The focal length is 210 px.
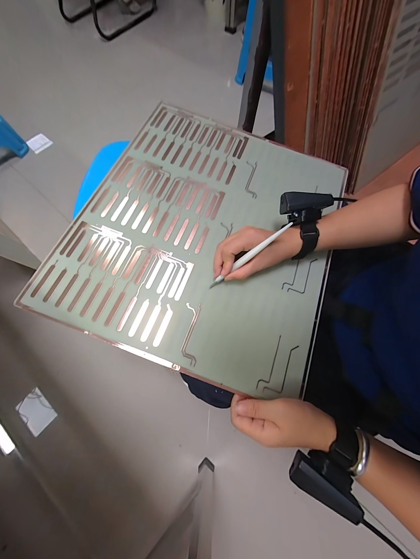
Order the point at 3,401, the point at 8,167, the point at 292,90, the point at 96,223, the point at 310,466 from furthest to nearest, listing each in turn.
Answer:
the point at 8,167 → the point at 3,401 → the point at 292,90 → the point at 96,223 → the point at 310,466

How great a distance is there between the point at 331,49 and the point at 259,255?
1.786 feet

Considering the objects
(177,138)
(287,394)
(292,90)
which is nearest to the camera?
(287,394)

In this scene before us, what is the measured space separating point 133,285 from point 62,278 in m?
0.10

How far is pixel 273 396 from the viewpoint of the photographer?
0.29 m

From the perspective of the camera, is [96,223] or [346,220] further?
[96,223]

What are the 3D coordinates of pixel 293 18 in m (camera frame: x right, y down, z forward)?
(0.166, -0.516, 0.408)

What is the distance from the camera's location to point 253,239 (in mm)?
290

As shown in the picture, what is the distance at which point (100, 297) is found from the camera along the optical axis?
1.008ft

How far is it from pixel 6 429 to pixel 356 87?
4.214 feet

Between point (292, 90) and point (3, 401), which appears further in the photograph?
point (3, 401)

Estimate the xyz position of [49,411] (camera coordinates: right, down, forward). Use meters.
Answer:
(-0.523, 0.432, 0.673)

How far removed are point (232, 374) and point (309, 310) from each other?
0.16 meters

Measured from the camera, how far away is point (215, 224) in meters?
0.37

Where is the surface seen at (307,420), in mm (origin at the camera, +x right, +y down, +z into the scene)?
(118, 170, 250)

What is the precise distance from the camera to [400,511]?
8.62 inches

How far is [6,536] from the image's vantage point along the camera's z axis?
23.99 inches

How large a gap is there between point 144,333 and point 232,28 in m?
2.04

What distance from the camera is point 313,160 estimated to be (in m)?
0.45

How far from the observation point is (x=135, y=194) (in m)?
0.36

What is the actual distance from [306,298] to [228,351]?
0.16 m

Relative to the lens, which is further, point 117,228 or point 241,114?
point 241,114

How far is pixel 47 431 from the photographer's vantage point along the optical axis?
64.4cm
